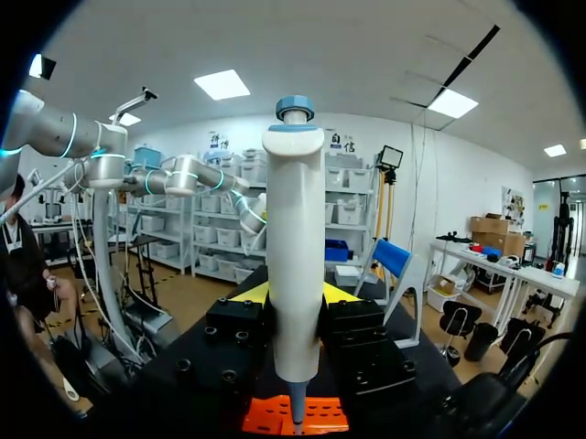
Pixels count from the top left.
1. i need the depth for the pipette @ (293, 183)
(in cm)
7 cm
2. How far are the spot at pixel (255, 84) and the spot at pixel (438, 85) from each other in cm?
227 cm
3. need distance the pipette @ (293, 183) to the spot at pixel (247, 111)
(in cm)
327 cm
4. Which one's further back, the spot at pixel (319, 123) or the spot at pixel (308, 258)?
the spot at pixel (319, 123)
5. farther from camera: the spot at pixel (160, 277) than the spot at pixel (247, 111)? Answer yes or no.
no
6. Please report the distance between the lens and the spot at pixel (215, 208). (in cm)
242 cm
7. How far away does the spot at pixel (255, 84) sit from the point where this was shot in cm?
204 cm
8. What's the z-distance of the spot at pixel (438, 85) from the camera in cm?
140 cm
